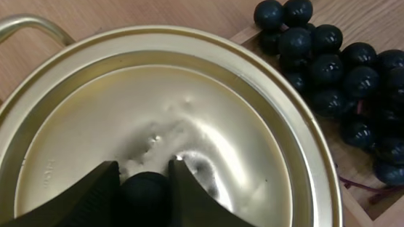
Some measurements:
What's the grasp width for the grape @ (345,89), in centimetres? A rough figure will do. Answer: Roughly 2 centimetres.
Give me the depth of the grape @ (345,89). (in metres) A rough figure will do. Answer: Roughly 0.18 metres.
